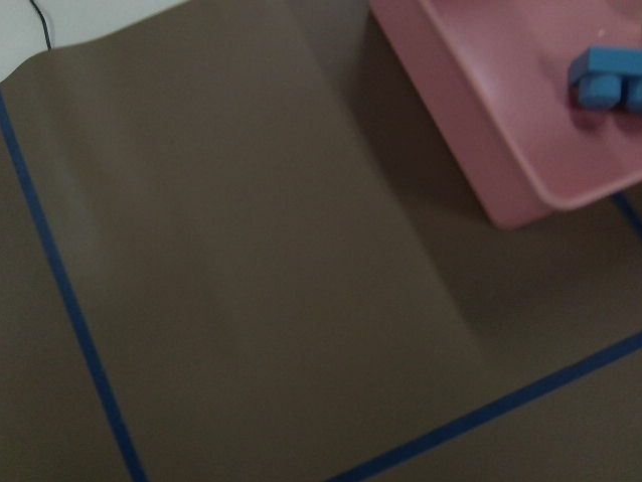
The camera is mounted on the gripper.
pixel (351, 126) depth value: 375 mm
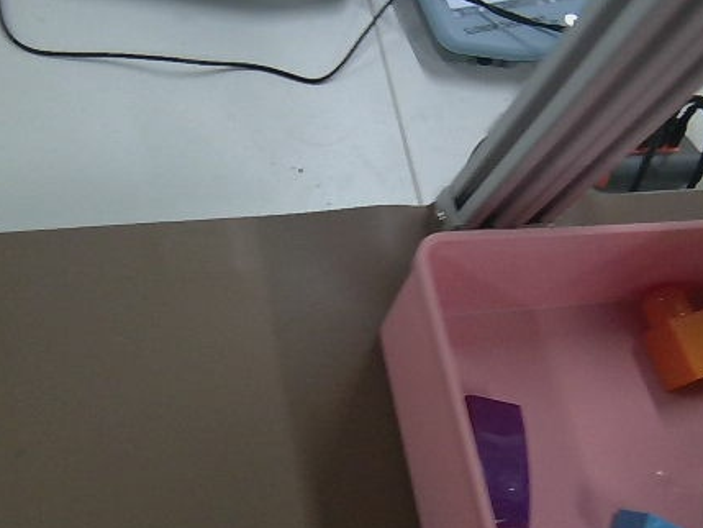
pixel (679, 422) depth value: 457 mm
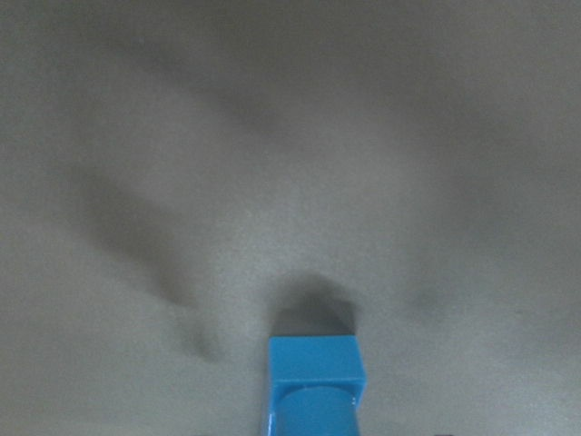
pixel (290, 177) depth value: 117 mm
